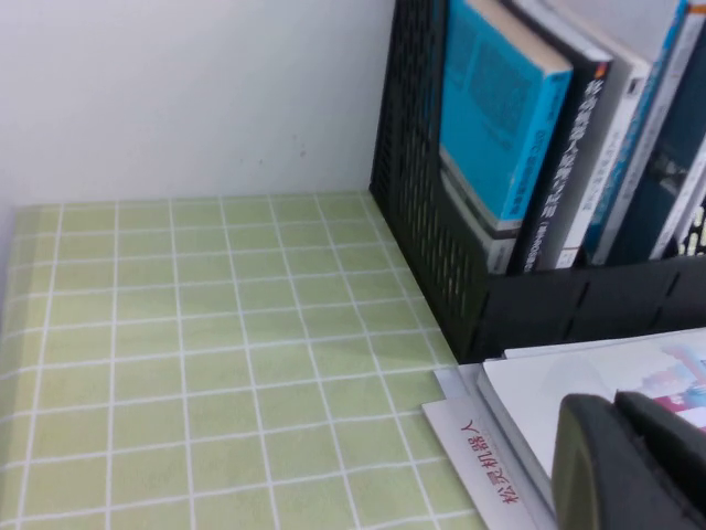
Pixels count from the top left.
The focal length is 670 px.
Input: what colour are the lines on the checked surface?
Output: the lines are white.
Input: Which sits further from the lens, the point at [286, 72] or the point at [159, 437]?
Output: The point at [286, 72].
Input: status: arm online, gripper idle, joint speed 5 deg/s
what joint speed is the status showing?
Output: 5 deg/s
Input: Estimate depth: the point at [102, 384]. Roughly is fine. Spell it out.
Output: Forty-seven centimetres.
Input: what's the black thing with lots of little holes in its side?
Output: it's a plastic basket or crate.
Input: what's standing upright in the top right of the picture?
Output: that's a row of books.
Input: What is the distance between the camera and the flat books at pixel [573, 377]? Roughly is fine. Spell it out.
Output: Fifty centimetres.
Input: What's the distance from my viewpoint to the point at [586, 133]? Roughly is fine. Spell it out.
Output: Forty-two centimetres.
